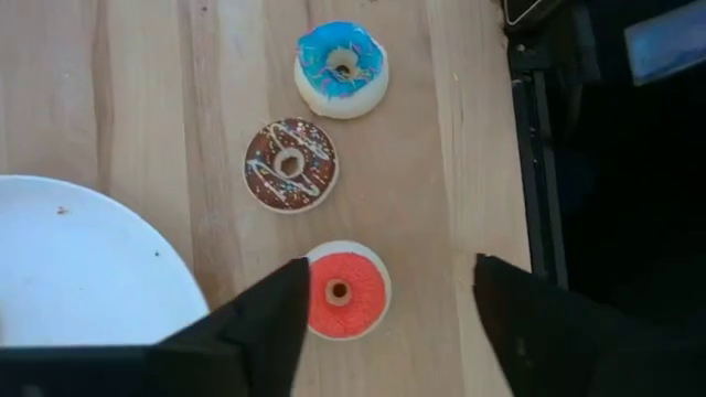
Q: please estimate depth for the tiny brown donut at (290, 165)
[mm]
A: 182
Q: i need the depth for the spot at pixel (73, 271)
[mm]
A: 178
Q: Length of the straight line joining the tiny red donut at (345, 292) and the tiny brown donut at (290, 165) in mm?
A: 69
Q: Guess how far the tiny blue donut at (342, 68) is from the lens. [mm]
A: 185
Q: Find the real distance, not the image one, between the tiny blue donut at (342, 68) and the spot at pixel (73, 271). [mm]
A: 171
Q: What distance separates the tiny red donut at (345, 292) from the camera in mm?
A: 175
